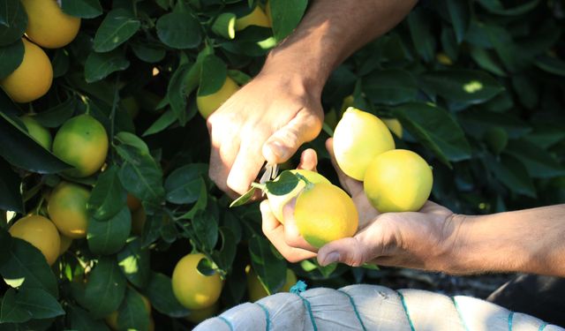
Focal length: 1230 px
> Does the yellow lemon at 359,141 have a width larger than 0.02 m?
yes
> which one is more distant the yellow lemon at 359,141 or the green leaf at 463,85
green leaf
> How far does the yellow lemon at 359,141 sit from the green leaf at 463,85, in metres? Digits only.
0.4
